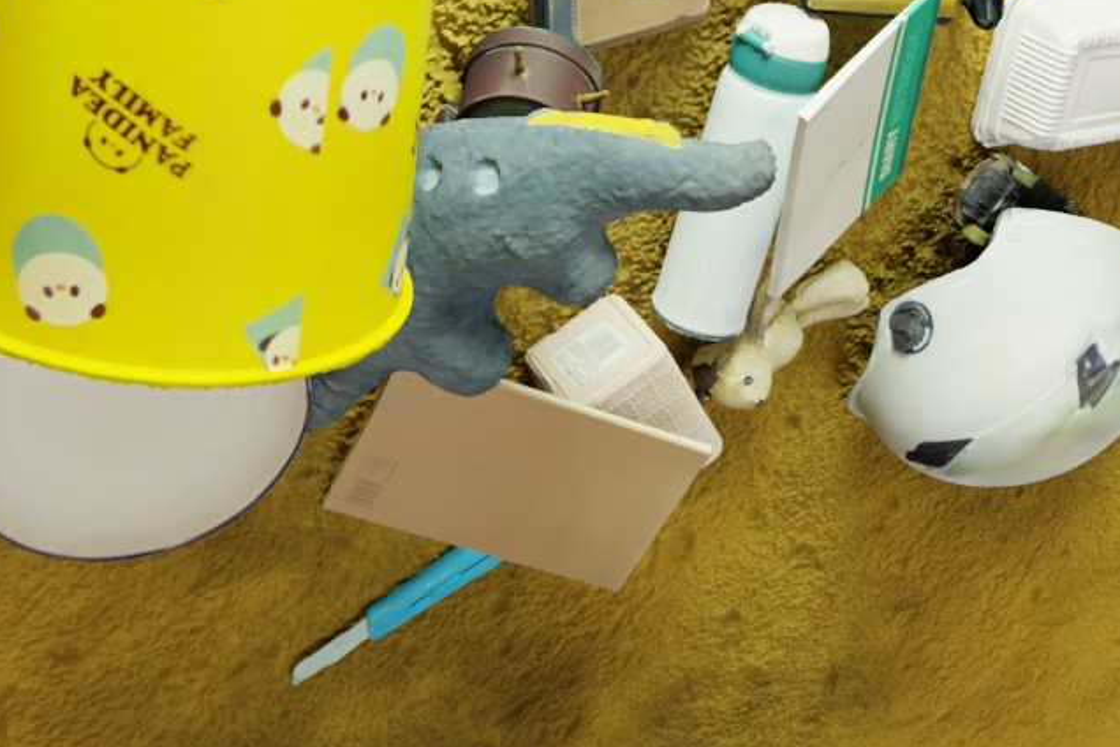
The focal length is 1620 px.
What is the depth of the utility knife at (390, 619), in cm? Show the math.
Edges: (290, 675), (486, 554)
True size across the view ≈ 16.1 cm
Size in the image = sqrt((486 - 290)^2 + (675 - 554)^2) = 230 px
Depth = focal length * true size / size in the image = 1620 * 16.1 / 230 = 113.4 cm
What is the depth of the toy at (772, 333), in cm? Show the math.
Edges: (700, 397), (865, 275)
True size across the view ≈ 14.8 cm
Size in the image = sqrt((865 - 700)^2 + (397 - 275)^2) = 205 px
Depth = focal length * true size / size in the image = 1620 * 14.8 / 205 = 117.0 cm
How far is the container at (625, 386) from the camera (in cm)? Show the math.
Edges: (593, 304), (705, 465)
True size across the view ≈ 13.2 cm
Size in the image = sqrt((705 - 593)^2 + (465 - 304)^2) = 196 px
Depth = focal length * true size / size in the image = 1620 * 13.2 / 196 = 109.1 cm
